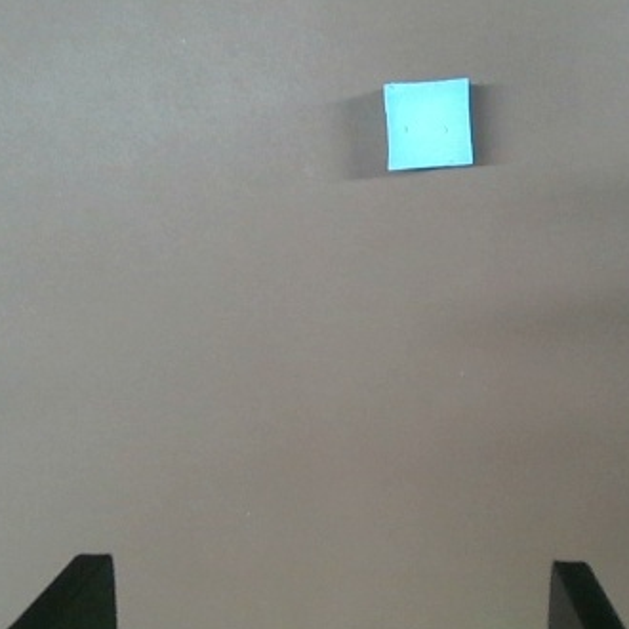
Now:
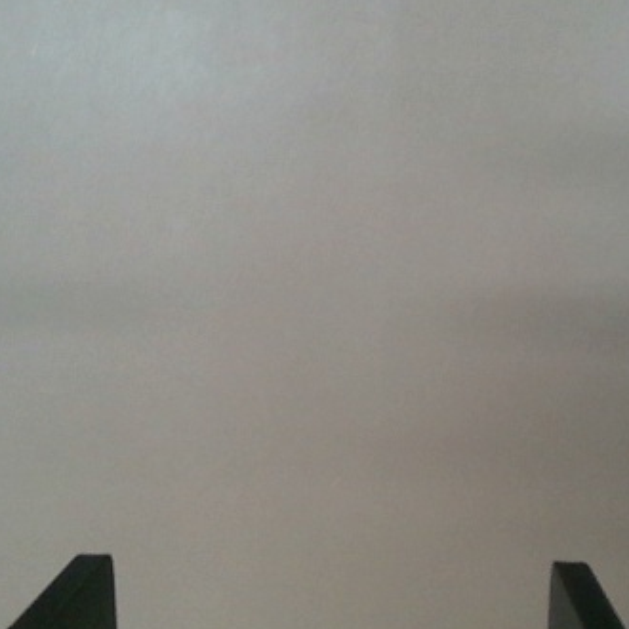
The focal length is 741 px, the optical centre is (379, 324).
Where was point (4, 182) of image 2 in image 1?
[167, 155]
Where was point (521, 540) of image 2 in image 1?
[623, 403]
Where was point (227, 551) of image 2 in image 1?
[375, 451]
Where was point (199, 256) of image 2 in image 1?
[331, 194]
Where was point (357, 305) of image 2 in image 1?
[465, 217]
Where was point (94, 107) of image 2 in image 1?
[237, 83]
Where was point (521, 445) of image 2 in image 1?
[613, 318]
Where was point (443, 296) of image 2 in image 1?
[534, 199]
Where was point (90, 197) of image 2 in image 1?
[238, 157]
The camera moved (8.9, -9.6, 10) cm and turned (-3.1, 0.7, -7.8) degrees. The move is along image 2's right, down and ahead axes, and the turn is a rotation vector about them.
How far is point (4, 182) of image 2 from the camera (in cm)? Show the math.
Match in image 1: (167, 155)
Lens distortion: small
Corrected for the turn = (167, 155) rotated by (3.1, -0.7, 7.8) degrees = (182, 83)
Shift in x = 182 - 4 = 178 px
Pixels from centre = 182 - 379 = -197 px
Depth = (focal length * move right - pixels from centre * move ahead) / shift = (741 * 8.9 - (-197) * 10) / 178 = (6594.9 - (-1970)) / 178 = 8564.9 / 178 = 48.1 cm
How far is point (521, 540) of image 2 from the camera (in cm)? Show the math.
Match in image 1: (623, 403)
Lens distortion: small
Corrected for the turn = (623, 403) rotated by (3.1, -0.7, 7.8) degrees = (602, 394)
Shift in y = 394 - 540 = -146 px
Pixels from centre = 394 - 324 = 70 px
Depth = (focal length * move down - pixels from centre * move ahead) / shift = (741 * (-9.6) - 70 * 10) / (-146) = (-7113.6 - 700) / (-146) = -7813.6 / (-146) = 53.5 cm
